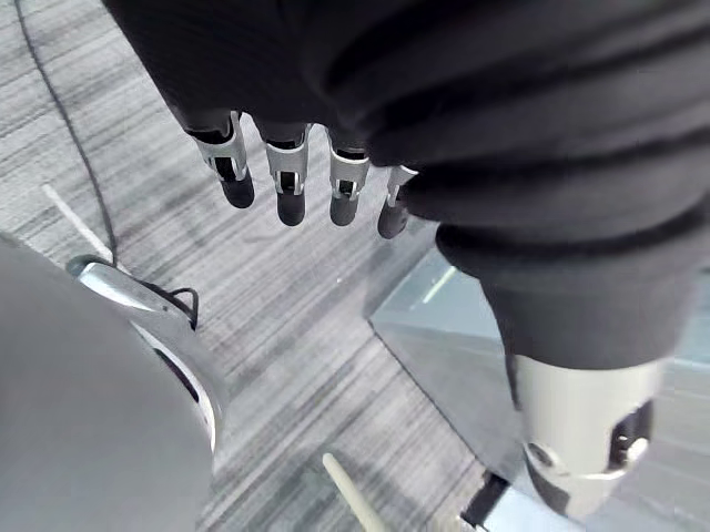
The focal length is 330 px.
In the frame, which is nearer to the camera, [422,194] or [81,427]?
[422,194]

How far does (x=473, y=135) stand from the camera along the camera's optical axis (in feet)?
0.170

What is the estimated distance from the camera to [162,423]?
154 millimetres

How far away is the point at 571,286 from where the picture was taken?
2.48 inches

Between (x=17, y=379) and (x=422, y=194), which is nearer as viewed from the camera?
(x=422, y=194)

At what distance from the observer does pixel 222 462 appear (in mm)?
544

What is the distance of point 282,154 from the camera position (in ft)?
0.482

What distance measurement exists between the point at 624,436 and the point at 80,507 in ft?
0.577

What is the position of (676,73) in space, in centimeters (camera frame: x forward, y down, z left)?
(3.7, -2.3, -3.5)

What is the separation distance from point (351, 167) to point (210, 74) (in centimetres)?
7.8

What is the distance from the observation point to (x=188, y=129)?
0.368 ft

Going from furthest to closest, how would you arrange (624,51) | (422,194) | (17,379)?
(17,379) → (422,194) → (624,51)

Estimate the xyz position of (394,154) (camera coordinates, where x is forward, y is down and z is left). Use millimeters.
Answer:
(66, -24, -6)

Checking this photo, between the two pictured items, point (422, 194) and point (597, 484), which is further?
point (597, 484)

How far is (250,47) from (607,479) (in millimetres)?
178

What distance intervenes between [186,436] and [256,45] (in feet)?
0.579

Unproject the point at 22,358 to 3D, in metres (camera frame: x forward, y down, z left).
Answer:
(0.102, 0.025, 0.105)

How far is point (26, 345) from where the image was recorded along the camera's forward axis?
10.5cm

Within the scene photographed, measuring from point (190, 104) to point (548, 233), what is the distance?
3.63 inches

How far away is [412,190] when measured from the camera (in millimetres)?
71

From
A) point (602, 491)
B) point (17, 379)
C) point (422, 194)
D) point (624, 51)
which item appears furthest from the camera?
point (602, 491)

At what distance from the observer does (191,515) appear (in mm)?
159

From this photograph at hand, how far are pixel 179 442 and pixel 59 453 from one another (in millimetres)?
64
